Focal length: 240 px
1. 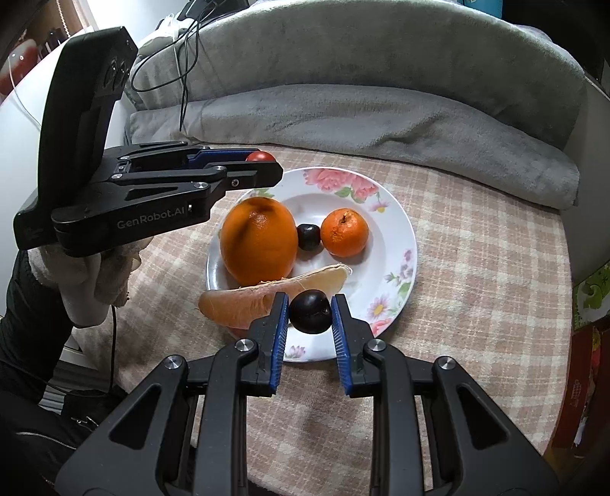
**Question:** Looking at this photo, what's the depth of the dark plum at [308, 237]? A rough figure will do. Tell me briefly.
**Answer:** Approximately 20 centimeters.

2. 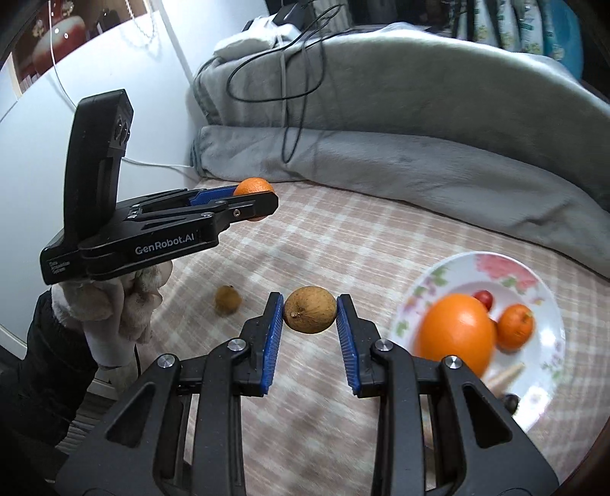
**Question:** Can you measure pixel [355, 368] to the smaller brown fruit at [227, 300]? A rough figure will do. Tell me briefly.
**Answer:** Looks like 19 centimeters.

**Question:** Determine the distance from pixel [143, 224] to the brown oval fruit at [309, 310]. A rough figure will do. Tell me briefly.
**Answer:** I'd say 10 centimeters.

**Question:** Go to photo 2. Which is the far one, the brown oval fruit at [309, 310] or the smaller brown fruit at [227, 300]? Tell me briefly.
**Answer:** The smaller brown fruit is farther.

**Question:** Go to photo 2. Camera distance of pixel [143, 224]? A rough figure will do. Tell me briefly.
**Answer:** It's about 10 centimeters away.

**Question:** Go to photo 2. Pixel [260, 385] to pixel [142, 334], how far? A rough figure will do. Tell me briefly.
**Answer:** Looks like 16 centimeters.

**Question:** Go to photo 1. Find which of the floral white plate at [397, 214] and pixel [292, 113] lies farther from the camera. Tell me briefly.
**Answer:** The farther one is pixel [292, 113].

